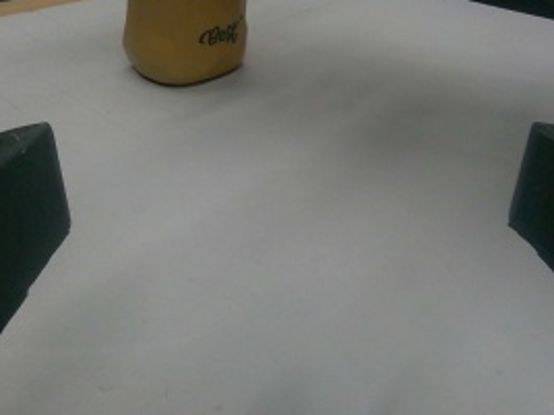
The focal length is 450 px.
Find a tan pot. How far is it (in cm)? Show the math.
Location: (185, 27)
Endpoints: (129, 9), (245, 13)
Size in the image = sqrt((245 - 129)^2 + (13 - 9)^2) = 116 px
True size ≈ 7.4 cm
Distance from the camera = focal length * true size / size in the image = 450 * 7.4 / 116 = 28.7 cm
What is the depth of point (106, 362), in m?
0.140
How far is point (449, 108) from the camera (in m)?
0.305
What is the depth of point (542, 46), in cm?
41.7
